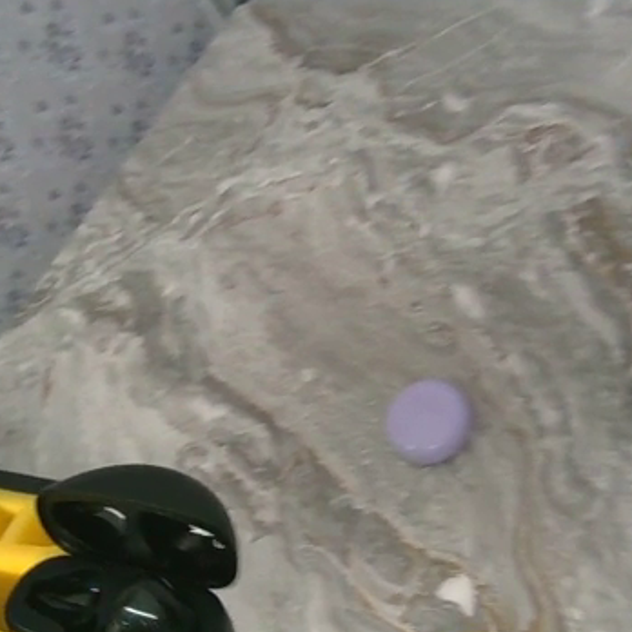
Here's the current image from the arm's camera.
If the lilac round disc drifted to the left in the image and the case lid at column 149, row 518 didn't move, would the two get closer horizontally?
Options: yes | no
yes

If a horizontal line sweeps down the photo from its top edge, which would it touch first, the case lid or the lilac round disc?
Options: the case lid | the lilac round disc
the lilac round disc

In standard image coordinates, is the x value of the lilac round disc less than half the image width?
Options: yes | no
no

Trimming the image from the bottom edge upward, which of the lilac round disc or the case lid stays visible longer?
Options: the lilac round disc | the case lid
the lilac round disc

